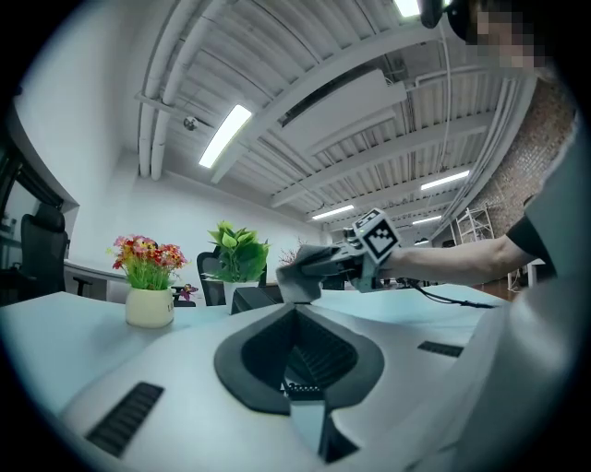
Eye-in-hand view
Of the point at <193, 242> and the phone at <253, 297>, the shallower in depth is the phone at <253, 297>.
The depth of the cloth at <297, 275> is 0.3 m.
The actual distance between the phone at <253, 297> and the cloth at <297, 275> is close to 0.1 m.
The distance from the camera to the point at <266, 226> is 4.0 m.
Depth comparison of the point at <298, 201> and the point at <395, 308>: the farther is the point at <298, 201>.
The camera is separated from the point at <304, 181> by 3.5 m.
